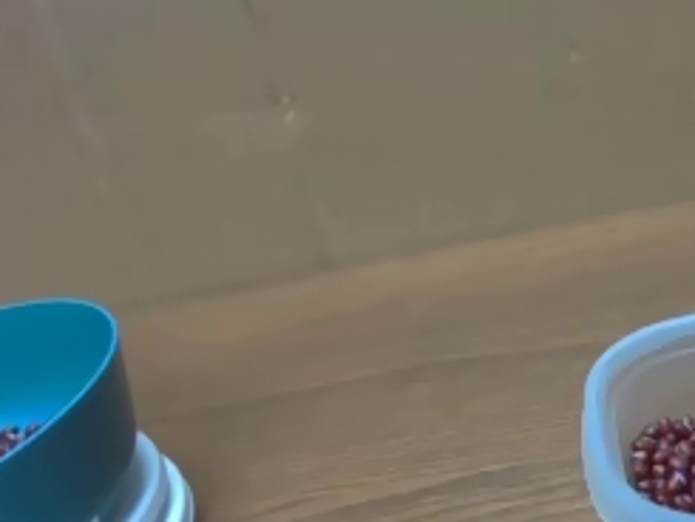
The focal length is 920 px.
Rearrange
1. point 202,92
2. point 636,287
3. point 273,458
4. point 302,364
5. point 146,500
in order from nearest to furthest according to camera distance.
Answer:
1. point 146,500
2. point 273,458
3. point 636,287
4. point 302,364
5. point 202,92

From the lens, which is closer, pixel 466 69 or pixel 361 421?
pixel 361 421

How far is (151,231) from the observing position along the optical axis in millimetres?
678

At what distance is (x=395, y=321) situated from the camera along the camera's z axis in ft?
1.838

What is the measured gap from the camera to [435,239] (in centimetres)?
64.1

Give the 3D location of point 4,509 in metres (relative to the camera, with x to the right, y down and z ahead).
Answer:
(-0.116, 0.085, 0.332)

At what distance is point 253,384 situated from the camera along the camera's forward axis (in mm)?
542

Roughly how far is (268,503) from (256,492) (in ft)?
0.039

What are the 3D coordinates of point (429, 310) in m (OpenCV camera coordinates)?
(0.052, 0.030, 0.562)

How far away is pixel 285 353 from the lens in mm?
568

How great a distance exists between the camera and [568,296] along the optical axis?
0.525 meters

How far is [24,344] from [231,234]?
0.230 metres

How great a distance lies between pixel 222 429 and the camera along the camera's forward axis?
0.506 meters

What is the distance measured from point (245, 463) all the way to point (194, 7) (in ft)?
0.983

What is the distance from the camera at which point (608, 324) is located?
0.482 m

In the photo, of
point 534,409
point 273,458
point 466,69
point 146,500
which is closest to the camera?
point 146,500

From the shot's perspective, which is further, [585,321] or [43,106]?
[43,106]

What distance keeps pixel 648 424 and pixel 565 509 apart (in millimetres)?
61

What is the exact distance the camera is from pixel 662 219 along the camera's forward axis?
0.578 metres

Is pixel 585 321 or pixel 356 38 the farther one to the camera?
pixel 356 38

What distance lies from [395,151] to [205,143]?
0.130m

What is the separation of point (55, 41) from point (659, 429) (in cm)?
47.7

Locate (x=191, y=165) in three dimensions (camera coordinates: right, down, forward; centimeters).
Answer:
(-10.4, -6.5, 65.1)
